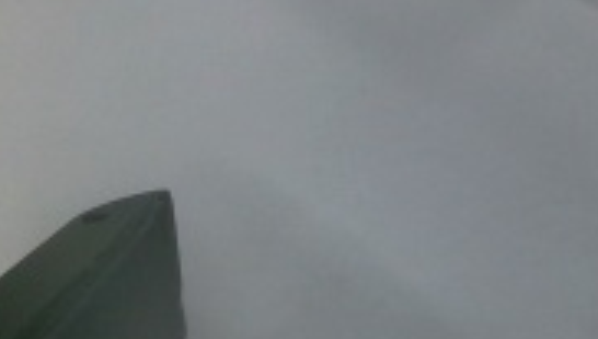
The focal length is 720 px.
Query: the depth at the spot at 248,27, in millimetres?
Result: I'd estimate 144 mm.
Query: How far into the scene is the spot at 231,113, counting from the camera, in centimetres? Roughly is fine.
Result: Looks like 14 cm.
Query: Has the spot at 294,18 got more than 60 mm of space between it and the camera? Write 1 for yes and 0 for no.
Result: 1
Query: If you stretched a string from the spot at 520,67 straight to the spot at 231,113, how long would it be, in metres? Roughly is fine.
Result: Roughly 0.06 m.
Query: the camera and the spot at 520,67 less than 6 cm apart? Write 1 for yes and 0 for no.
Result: 0
